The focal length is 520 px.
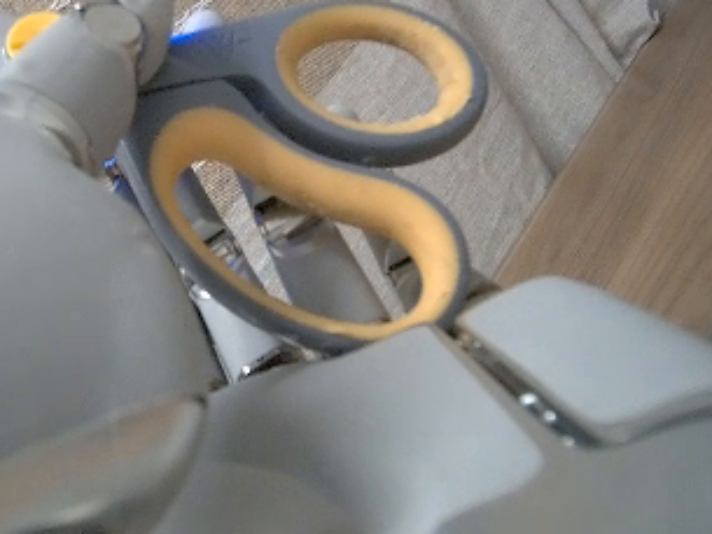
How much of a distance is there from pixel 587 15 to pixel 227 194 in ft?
1.764

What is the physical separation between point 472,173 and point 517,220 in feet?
0.213

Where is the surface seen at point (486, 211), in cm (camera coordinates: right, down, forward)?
(13.1, -5.8, 62.2)

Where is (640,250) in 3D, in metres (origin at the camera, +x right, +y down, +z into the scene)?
(0.182, -0.012, 0.422)

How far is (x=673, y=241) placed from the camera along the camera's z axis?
15.76 inches

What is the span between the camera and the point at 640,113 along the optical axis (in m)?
0.613

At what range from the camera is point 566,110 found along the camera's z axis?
722 millimetres

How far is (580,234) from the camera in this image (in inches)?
20.13

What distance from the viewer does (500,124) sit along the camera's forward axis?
663mm

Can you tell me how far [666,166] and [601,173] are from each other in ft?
0.304

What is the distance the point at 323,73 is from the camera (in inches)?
23.06

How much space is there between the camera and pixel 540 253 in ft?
1.790

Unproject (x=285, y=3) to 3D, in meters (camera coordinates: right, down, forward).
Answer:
(-0.081, -0.280, 0.586)

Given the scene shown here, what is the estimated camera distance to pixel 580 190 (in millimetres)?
586

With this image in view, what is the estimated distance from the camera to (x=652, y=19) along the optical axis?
30.31 inches

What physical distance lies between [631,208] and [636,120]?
0.566 feet

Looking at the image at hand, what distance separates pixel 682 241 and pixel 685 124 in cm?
16.7
